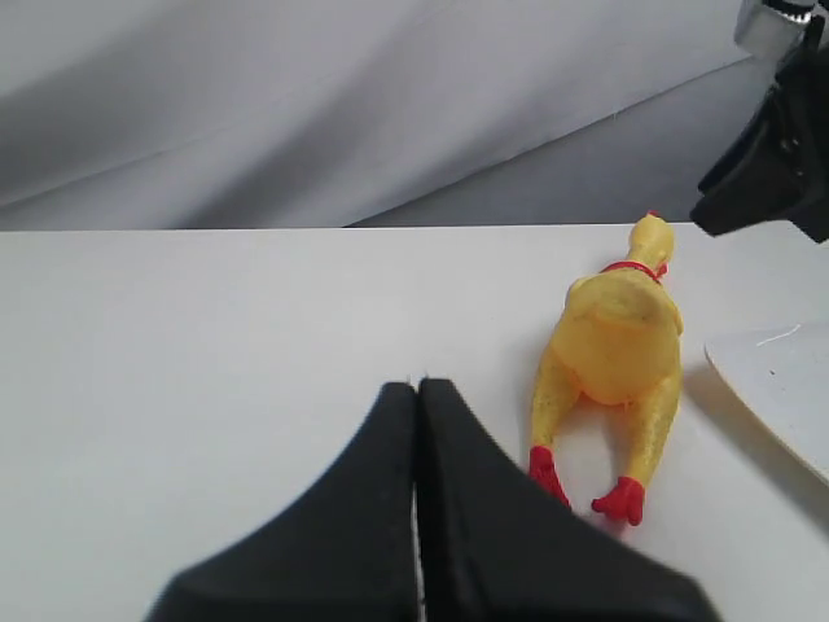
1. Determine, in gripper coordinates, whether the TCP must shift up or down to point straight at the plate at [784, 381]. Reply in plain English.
It's down in the gripper's frame.
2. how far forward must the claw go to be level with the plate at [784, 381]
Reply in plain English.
28.2cm more.
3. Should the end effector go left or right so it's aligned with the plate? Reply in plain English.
I'd say right.
